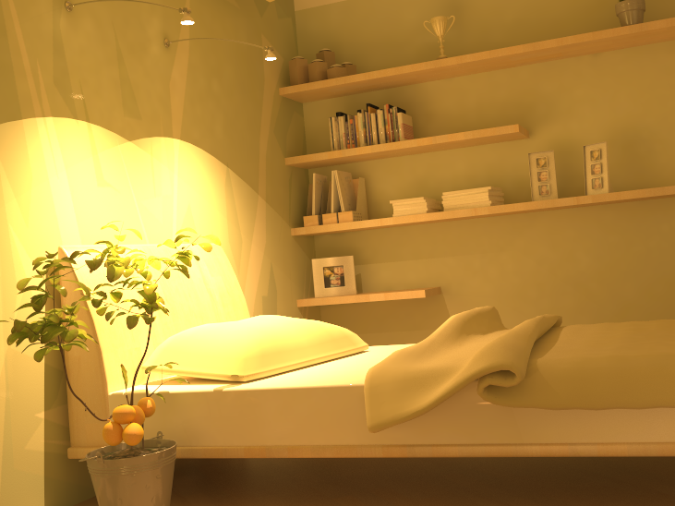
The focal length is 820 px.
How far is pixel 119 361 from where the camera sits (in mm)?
2875

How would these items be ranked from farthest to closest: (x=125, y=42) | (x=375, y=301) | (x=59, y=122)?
(x=375, y=301) > (x=125, y=42) > (x=59, y=122)

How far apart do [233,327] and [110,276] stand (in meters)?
0.61

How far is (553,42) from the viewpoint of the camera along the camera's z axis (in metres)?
4.01

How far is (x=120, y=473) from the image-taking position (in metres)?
2.35

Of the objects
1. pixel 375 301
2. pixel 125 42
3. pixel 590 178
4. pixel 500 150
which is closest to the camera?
pixel 125 42

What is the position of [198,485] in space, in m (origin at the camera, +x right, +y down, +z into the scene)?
(-0.50, 0.83, 3.01)

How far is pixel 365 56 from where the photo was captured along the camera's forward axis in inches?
187

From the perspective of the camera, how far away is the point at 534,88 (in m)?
4.35

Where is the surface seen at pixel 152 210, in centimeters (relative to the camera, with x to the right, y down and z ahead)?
(-77, -18, 345)

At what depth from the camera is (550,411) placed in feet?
7.23

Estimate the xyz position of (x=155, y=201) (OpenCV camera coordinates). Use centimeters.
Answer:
(-76, -22, 347)

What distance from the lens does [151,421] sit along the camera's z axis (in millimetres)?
2716

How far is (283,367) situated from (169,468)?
1.81 feet

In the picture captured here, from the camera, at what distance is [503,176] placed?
14.5ft

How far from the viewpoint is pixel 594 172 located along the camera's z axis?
4053 mm

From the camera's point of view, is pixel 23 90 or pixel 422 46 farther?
pixel 422 46

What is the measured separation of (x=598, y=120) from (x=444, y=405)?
8.06 feet

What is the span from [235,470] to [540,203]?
1976 millimetres

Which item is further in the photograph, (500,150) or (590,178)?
(500,150)

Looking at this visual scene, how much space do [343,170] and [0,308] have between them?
2.49 metres

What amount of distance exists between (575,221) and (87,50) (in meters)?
2.56

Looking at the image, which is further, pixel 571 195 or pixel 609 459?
pixel 571 195
